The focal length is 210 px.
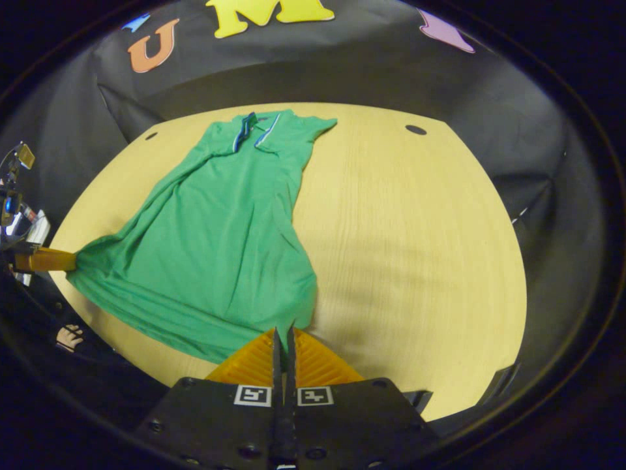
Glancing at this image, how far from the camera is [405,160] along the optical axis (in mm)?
327

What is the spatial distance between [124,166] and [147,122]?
428 mm

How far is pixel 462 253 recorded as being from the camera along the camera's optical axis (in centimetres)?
22.1

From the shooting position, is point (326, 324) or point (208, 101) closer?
point (326, 324)

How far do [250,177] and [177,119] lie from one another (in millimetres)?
673

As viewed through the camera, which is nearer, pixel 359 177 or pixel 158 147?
pixel 359 177

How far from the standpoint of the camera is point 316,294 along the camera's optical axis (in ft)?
0.658

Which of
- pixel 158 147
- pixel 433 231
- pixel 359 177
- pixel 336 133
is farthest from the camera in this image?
pixel 158 147

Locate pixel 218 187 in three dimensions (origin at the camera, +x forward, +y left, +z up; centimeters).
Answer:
(28.8, 14.3, 8.5)

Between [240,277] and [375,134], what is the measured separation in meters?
0.404

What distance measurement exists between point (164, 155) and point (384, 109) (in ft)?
2.042

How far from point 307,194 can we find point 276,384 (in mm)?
254

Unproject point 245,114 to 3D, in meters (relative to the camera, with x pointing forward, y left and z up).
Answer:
(0.490, 0.182, 0.404)

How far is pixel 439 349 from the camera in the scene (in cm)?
15.8

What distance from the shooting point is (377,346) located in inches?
6.64

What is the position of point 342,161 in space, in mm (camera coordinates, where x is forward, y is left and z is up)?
(324, -52, 137)

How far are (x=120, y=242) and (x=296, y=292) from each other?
0.949 feet

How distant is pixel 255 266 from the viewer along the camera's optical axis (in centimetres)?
21.4

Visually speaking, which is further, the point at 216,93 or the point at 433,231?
the point at 216,93

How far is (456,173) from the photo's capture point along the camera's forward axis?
1.016ft

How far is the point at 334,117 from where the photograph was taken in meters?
0.438

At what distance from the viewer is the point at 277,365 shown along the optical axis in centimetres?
8.6

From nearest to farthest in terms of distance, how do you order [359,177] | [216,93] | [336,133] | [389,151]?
[359,177]
[389,151]
[336,133]
[216,93]
